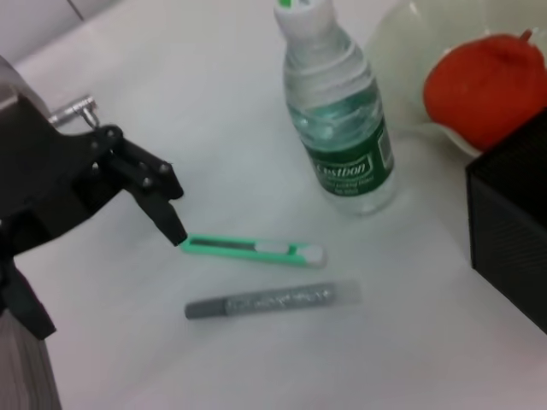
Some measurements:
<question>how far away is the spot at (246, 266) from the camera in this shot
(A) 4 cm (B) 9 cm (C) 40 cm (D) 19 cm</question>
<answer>C</answer>
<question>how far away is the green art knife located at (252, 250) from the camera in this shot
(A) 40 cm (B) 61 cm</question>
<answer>A</answer>
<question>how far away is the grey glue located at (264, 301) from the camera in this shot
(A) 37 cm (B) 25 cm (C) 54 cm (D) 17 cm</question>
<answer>A</answer>
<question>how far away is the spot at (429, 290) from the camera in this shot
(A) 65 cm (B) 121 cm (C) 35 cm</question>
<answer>C</answer>
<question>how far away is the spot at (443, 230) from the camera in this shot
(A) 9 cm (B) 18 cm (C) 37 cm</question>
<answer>C</answer>
